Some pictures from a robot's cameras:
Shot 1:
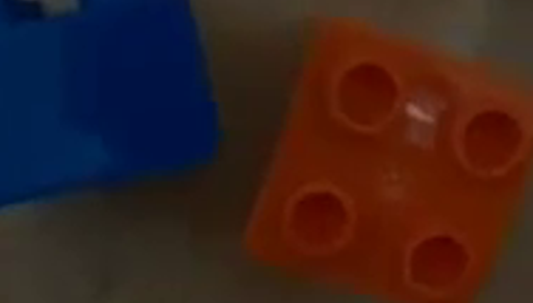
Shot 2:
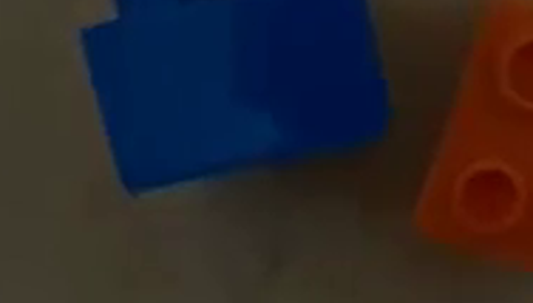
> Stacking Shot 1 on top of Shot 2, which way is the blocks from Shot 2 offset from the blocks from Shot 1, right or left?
right
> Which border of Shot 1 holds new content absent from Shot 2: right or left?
right
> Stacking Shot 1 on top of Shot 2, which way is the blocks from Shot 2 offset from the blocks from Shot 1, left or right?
right
